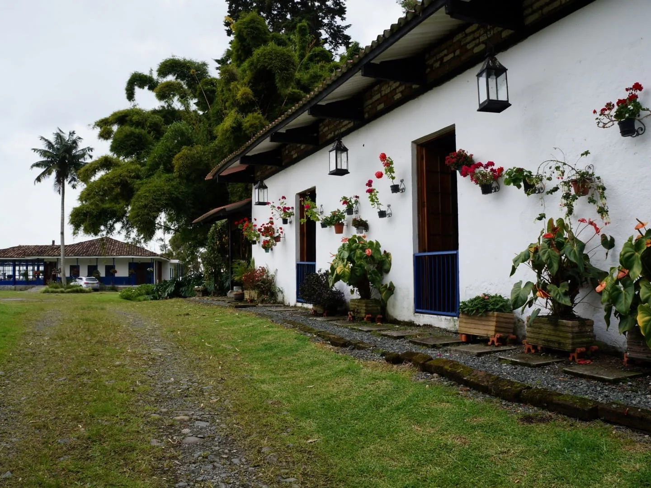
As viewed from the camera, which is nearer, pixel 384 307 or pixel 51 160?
pixel 384 307

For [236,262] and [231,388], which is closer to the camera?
[231,388]

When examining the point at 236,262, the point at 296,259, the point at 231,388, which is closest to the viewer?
the point at 231,388

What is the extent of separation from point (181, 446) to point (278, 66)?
13316mm

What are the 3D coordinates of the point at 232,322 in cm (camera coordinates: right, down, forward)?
(-149, 126, 800)

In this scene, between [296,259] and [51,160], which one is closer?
[296,259]

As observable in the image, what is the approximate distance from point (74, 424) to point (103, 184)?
16.8 m

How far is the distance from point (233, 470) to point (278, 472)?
0.25 meters

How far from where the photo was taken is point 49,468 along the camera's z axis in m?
2.64

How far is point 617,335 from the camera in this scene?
13.4ft

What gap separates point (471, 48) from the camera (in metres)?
5.77

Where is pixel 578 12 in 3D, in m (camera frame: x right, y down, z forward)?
(2.32, -2.12, 4.51)

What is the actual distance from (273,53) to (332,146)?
759 centimetres

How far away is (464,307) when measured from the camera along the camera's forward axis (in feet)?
17.5

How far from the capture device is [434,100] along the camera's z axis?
21.0ft

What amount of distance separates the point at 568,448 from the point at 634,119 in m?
2.76

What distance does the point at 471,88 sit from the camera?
574 centimetres

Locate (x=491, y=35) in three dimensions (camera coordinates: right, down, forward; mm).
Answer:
(1846, -2319, 5504)

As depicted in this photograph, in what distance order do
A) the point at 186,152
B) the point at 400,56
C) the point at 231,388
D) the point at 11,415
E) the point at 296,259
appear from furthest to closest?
the point at 186,152, the point at 296,259, the point at 400,56, the point at 231,388, the point at 11,415

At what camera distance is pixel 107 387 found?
4.27 metres

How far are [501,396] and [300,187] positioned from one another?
7529mm

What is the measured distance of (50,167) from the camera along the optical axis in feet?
120

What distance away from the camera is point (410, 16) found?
5.32 meters
